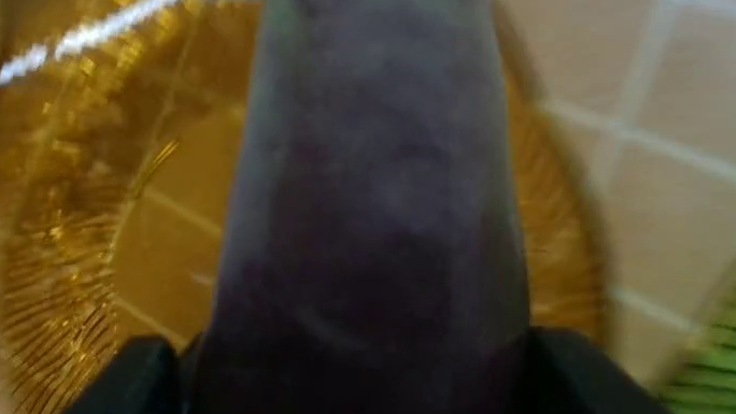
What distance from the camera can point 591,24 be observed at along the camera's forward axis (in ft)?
0.88

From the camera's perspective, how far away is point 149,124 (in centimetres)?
34.1

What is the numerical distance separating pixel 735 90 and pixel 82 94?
0.711 feet

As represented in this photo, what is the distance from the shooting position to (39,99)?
34.5 cm

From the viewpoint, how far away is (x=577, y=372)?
0.338 ft

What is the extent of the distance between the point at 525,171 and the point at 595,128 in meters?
0.03

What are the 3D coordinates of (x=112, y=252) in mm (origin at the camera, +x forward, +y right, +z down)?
(347, -92, 16)

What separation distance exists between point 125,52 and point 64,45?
0.075ft

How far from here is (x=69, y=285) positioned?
0.35m

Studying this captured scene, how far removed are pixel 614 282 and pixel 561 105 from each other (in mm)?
50

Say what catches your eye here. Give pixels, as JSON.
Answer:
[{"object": "glossy dark purple eggplant", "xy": [372, 103]}]

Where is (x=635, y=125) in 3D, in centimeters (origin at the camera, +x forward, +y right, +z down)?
(26.0, 7.0, -2.2)

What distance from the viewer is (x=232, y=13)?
30.9 cm

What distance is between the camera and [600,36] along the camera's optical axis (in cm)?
26.6

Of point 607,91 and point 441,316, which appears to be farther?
point 607,91

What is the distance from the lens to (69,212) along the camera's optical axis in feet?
1.16

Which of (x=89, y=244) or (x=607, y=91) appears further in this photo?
(x=89, y=244)
